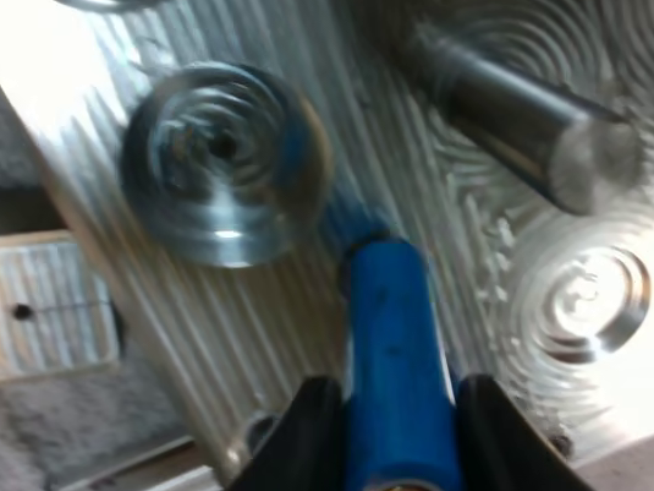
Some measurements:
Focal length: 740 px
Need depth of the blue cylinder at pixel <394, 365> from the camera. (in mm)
104 mm
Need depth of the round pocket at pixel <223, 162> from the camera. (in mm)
150 mm
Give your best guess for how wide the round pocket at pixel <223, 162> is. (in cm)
4 cm
